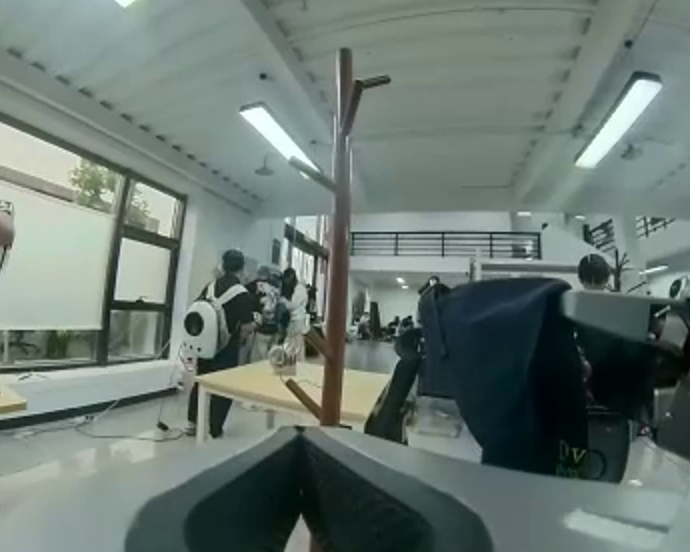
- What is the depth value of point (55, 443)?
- 1517 millimeters
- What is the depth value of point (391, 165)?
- 3366 millimeters
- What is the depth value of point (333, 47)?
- 1707 millimeters
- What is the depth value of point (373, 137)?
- 2784 millimeters
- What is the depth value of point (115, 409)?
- 2402 millimeters
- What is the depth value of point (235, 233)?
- 4295 millimeters
